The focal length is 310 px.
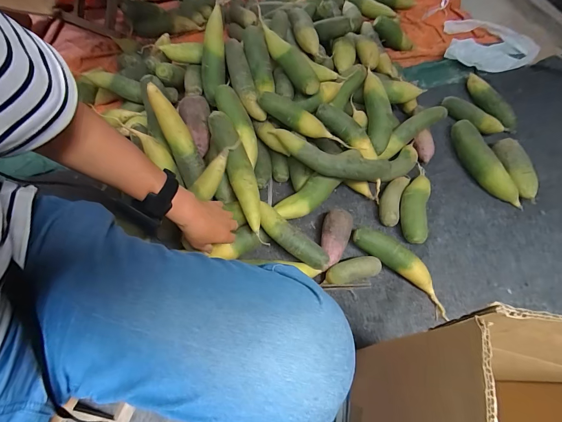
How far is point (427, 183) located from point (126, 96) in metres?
0.805

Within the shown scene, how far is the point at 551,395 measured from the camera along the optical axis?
13.42 inches

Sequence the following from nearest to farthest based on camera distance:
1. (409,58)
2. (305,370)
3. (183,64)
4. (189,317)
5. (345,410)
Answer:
1. (305,370)
2. (189,317)
3. (345,410)
4. (183,64)
5. (409,58)

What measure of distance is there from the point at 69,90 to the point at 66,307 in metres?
0.188

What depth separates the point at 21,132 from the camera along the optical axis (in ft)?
0.852

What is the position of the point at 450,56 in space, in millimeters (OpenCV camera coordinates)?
(584, -535, 1063)

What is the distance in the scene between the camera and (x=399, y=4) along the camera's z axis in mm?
1290

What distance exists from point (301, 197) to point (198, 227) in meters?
0.295

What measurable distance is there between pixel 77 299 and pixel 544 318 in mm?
347

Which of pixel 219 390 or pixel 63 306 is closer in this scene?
pixel 219 390

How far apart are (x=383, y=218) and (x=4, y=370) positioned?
0.684 metres

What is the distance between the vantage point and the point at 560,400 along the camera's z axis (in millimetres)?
330

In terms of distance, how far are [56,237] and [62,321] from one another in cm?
9.2

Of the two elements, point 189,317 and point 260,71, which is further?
point 260,71

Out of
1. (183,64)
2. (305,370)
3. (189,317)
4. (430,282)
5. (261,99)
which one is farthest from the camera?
(183,64)

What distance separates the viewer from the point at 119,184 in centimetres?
39.5

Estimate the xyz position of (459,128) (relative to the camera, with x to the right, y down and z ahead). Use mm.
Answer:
(504, -234, 872)

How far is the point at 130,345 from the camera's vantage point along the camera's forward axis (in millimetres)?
219

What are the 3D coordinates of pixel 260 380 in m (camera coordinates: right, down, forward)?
(-0.012, 0.099, 0.181)

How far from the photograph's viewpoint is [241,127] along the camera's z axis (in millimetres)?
705

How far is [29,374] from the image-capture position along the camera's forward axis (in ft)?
0.950

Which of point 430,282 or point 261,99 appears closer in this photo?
point 430,282

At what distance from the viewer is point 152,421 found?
544 mm
